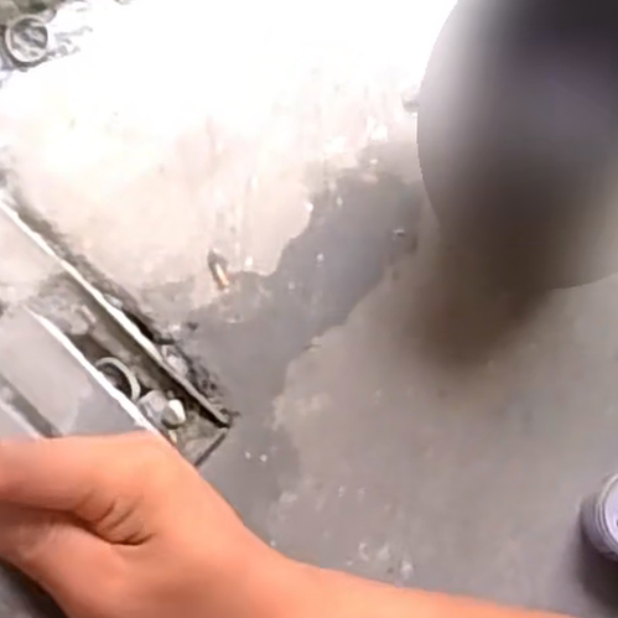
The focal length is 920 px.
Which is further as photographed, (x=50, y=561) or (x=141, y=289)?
(x=141, y=289)

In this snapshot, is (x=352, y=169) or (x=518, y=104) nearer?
(x=518, y=104)

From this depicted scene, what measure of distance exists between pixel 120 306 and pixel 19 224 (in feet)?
0.717

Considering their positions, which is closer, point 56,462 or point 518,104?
point 56,462

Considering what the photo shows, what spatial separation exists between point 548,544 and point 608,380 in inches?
10.80

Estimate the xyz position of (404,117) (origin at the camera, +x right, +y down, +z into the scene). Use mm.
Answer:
(151, -300, 1512)

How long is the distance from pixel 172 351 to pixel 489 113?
0.582 m

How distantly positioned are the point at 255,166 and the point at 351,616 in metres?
1.251

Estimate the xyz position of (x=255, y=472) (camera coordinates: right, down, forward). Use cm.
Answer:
(-8.0, 24.6, 136.4)

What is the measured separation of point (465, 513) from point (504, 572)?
10.2cm

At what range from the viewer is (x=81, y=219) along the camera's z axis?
1.504 metres

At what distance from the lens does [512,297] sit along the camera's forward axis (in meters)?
1.406

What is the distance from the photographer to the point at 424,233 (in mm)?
1436

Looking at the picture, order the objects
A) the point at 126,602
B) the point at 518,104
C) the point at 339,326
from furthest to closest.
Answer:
the point at 339,326, the point at 518,104, the point at 126,602

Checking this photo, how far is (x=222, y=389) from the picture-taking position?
1416mm

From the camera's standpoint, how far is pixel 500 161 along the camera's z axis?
1332mm

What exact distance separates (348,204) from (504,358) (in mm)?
341

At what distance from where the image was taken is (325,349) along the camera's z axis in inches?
55.77

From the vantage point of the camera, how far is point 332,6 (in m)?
1.620

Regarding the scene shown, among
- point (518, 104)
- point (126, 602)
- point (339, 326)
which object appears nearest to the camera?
point (126, 602)

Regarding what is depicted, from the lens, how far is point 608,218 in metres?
1.347

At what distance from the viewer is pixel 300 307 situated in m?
1.419

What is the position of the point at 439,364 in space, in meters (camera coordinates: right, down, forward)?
(0.197, 0.087, 1.397)
